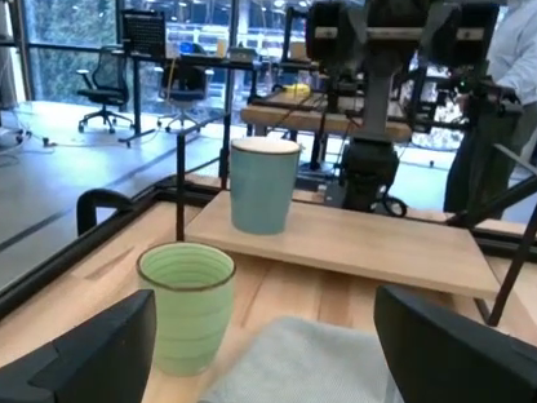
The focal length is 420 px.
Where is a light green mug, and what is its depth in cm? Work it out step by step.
Position in the image: (185, 269)
Endpoints: (185, 243), (185, 375)
Size in pixels = 375 − 243 = 132 px
Actual size ≈ 12.3 cm
Depth = focal length × actual size / size in pixels = 420 × 12.3 / 132 = 39.1 cm
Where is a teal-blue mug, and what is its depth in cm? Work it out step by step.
Position in the image: (265, 156)
Endpoints: (261, 234), (266, 137)
Size in pixels = √((266 − 261)² + (234 − 137)²) = 97 px
Actual size ≈ 13.0 cm
Depth = focal length × actual size / size in pixels = 420 × 13.0 / 97 = 56.3 cm
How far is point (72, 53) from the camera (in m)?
5.054
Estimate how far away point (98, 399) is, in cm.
7.1
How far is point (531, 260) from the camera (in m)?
0.656
